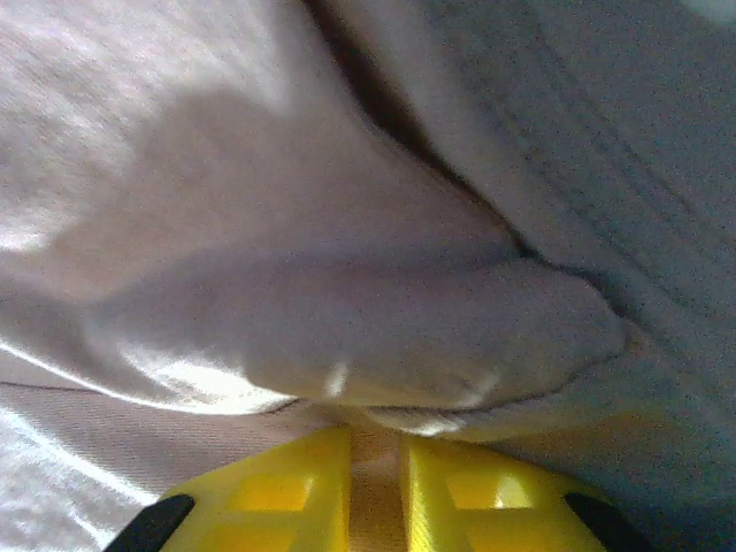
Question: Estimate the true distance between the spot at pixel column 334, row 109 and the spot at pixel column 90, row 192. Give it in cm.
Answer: Just about 5.5 cm.

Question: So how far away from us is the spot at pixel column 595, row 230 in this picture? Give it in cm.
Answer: I'd estimate 6.2 cm.

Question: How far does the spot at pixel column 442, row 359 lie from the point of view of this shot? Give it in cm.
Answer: Approximately 7.2 cm.

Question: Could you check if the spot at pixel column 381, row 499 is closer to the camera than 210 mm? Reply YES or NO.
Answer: YES.

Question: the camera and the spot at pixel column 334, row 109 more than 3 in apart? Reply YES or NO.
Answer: NO.

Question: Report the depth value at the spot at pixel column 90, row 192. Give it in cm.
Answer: 8.8 cm from the camera.

